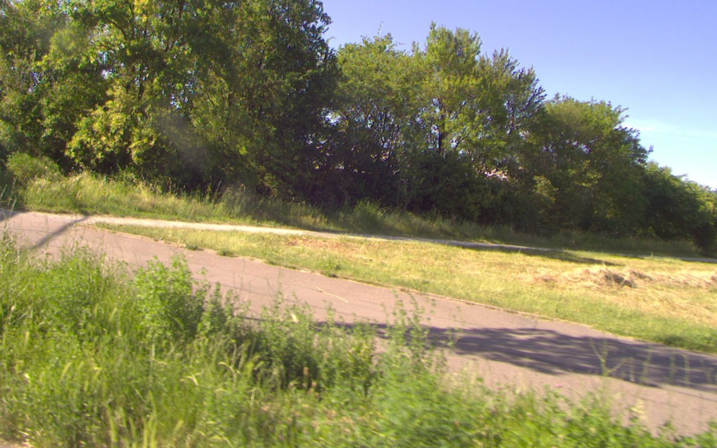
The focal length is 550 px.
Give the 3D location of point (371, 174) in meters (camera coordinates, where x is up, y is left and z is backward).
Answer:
(2.54, -0.61, -29.39)

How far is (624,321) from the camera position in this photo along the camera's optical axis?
8001 mm

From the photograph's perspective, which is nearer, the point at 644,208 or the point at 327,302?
the point at 327,302

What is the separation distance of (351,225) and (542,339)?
48.0ft

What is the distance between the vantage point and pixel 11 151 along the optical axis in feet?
57.1

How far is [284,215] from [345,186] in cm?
665

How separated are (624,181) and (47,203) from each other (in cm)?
4161

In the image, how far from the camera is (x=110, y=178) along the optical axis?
1790cm

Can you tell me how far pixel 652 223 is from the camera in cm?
5021

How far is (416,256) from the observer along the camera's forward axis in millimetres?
13386

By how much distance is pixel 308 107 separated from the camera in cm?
2535

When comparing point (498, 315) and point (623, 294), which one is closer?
point (498, 315)

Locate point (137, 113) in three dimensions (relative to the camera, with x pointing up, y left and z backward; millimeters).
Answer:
(3996, 8331, -19865)

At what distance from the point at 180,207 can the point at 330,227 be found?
5786 millimetres

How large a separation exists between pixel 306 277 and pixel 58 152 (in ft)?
48.0

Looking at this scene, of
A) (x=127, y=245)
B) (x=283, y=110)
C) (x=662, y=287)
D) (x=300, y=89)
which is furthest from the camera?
(x=300, y=89)

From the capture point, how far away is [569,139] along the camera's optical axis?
138 feet

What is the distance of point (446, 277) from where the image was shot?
10.2 meters

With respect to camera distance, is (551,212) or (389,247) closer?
(389,247)

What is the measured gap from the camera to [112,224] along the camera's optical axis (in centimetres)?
1132

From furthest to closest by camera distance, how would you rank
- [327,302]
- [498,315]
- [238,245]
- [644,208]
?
[644,208], [238,245], [498,315], [327,302]

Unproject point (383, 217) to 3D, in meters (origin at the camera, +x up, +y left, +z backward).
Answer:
(0.27, -0.97, -23.24)

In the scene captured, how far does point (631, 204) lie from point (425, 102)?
68.2 feet
